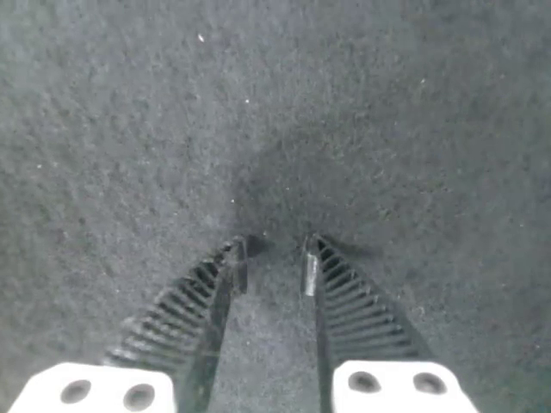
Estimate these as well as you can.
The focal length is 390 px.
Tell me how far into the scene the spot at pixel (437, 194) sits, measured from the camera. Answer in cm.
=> 11.8
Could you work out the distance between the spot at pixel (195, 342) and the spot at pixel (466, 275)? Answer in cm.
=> 8.7
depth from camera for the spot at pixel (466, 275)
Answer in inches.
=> 4.9
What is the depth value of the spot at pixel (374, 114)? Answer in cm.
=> 11.4
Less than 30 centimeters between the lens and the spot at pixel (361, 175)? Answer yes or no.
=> yes
